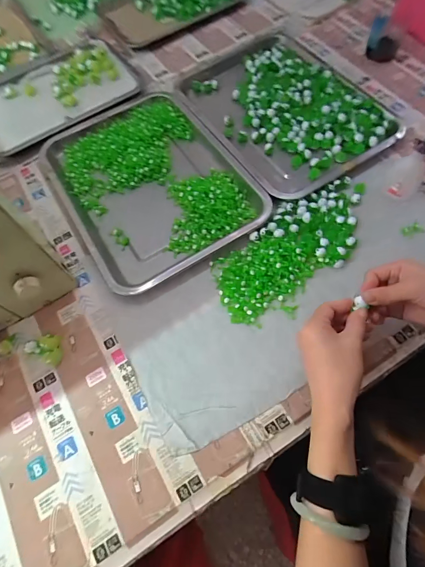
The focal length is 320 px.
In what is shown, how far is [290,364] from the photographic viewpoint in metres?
0.384

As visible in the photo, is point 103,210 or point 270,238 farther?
point 103,210

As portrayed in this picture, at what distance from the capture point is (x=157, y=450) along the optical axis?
354 mm

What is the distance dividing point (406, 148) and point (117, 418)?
59.1cm

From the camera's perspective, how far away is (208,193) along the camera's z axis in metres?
0.486

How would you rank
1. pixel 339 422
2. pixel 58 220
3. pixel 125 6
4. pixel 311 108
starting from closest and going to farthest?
pixel 339 422, pixel 58 220, pixel 311 108, pixel 125 6

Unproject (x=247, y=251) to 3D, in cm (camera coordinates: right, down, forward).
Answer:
(4.9, -4.5, 44.9)

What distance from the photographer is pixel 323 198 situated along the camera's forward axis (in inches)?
18.82

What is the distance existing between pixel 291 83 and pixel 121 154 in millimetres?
336

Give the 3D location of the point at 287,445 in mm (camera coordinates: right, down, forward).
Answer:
(83, 180, 355)

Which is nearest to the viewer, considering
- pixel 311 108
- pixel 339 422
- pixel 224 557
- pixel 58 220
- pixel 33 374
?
pixel 339 422

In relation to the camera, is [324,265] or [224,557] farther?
[224,557]

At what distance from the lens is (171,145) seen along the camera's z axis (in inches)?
22.22

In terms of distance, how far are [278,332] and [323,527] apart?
197 millimetres

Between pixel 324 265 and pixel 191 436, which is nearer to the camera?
pixel 191 436

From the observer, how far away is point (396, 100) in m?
0.569

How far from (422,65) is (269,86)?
11.63 inches

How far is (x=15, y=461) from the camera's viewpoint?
35.8cm

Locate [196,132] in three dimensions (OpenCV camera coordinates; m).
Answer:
(-0.029, -0.265, 0.561)

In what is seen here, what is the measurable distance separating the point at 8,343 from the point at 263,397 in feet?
1.072

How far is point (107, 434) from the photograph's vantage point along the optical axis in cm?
36.4

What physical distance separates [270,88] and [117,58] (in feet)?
1.093

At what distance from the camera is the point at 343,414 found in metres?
0.282
